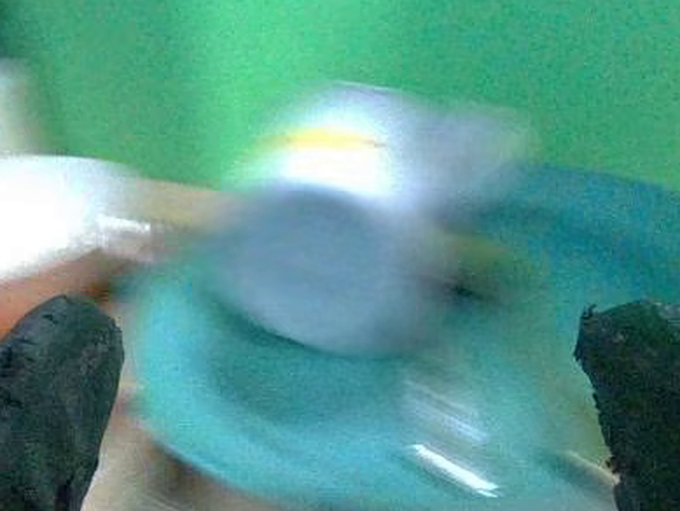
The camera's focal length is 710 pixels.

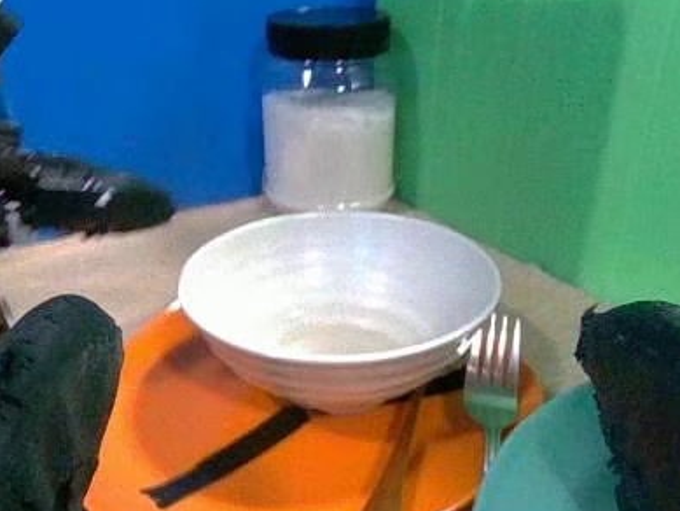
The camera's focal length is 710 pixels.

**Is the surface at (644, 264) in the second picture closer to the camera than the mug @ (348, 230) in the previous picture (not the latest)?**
Nope

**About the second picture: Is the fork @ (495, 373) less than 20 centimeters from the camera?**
Nope

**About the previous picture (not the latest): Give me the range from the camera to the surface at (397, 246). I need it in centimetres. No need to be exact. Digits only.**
24

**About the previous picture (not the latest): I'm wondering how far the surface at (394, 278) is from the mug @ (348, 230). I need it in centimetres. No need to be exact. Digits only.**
2

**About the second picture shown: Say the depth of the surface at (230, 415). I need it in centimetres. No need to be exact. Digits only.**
35

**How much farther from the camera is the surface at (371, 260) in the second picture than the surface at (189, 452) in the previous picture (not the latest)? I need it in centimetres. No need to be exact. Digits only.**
21

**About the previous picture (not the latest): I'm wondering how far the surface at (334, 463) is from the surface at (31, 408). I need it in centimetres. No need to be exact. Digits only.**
15

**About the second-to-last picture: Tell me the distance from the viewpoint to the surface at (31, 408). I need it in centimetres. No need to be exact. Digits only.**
7

